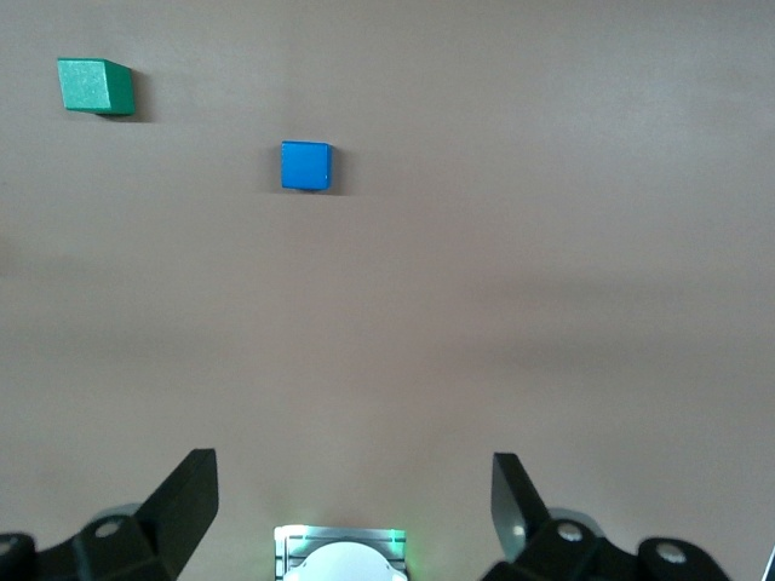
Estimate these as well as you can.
1. will need to grip the blue block near [305, 157], how wide is it
(in m) Number only.
0.051
